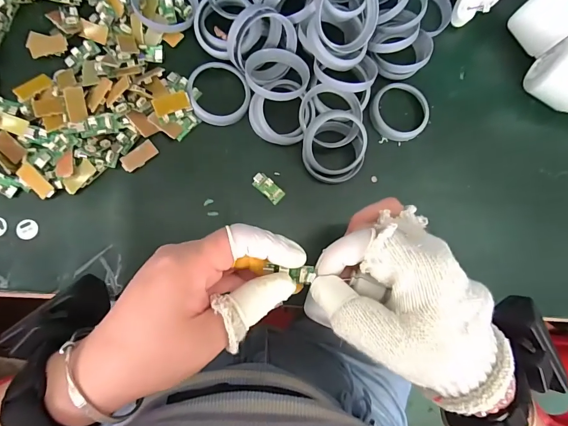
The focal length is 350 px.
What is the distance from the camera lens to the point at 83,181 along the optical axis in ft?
1.019

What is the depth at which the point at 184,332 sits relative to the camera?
0.617 feet

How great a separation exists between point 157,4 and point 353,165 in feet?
0.802

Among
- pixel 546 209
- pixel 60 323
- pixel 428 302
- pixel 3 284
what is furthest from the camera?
pixel 546 209

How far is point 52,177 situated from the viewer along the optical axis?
310 millimetres

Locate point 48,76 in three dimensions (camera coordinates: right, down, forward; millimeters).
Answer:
(-219, -127, 330)

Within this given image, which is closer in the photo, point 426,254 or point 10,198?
point 426,254

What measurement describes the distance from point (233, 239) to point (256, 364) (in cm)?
23.3

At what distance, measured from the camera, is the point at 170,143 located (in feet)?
1.079

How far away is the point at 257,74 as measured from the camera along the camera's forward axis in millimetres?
341

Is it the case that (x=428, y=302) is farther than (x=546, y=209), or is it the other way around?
(x=546, y=209)

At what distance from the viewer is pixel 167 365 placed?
7.33 inches

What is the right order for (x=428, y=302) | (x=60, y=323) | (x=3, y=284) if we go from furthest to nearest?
(x=3, y=284)
(x=60, y=323)
(x=428, y=302)

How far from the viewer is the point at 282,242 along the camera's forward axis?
21.5 centimetres

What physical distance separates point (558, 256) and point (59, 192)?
49.4 cm

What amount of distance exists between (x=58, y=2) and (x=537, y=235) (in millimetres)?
542

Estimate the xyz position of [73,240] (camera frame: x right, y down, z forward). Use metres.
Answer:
(-0.184, 0.024, 0.308)

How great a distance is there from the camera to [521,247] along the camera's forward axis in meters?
0.393

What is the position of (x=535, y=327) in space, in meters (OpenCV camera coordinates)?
(0.172, 0.079, 0.242)

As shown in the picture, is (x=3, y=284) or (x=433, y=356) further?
(x=3, y=284)

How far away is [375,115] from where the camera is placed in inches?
13.84

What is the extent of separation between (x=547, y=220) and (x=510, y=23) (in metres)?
0.216

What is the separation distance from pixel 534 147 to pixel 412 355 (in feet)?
0.994
